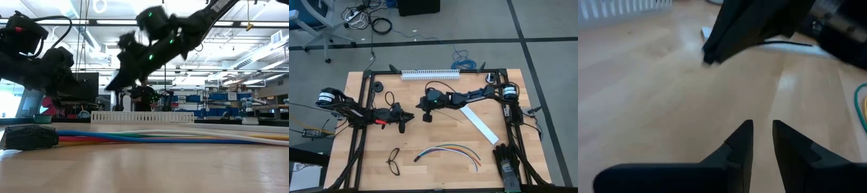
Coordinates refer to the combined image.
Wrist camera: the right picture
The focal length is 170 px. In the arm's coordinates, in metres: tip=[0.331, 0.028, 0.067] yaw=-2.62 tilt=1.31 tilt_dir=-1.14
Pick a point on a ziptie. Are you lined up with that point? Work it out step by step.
Ziptie: at (788, 43)
Spot straight below the gripper: (734, 182)
Gap right in the picture ≈ 0.109 m
Gap up in the picture ≈ 0.364 m
Picture right, in the arm's axes = (cos(yaw), sin(yaw)) = (cos(-2.62), sin(-2.62)) = (-0.867, -0.498)
Picture up, in the arm's axes = (-sin(yaw), cos(yaw)) = (0.498, -0.867)
Move = gap right * picture right + gap up * picture up = 0.109 * (-0.867, -0.498) + 0.364 * (0.498, -0.867) = (0.087, -0.370) m
New position = tip + move = (0.331, 0.028) + (0.087, -0.370) = (0.418, -0.342) m
Distance to move = sqrt(0.087^2 + (-0.370)^2) = 0.380 m
Lined up (within 0.02 m)? 0.380 >= 0.02, so no
